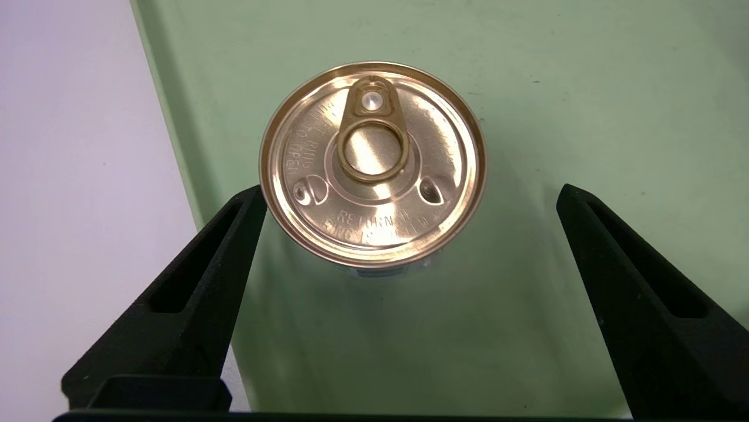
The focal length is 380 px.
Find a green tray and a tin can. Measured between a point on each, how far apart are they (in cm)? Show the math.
Green tray: pixel (601, 84), depth ≈ 16.0 cm
Tin can: pixel (373, 150), depth ≈ 11.3 cm
Difference in the image plane ≈ 10.3 cm
Depth difference = 16.0 - 11.3 = 4.7 cm
Distance = √(difference in the image plane² + depth difference²) = √(10.3² + 4.7²) = 11.3 cm
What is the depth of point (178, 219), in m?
0.146
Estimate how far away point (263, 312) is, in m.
0.133
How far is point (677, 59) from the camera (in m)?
0.163
